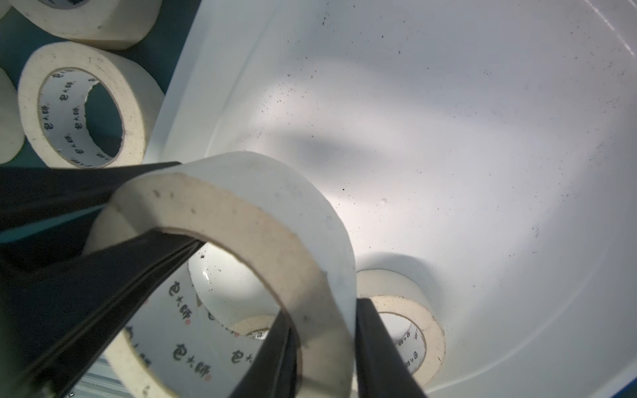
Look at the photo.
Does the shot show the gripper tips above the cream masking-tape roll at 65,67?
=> No.
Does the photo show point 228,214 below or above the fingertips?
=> Point 228,214 appears above the fingertips in the photo.
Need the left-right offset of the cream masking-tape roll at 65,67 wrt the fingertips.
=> Probably 21.1 cm to the left.
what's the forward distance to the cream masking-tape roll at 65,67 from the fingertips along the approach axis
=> Something like 14.4 cm.
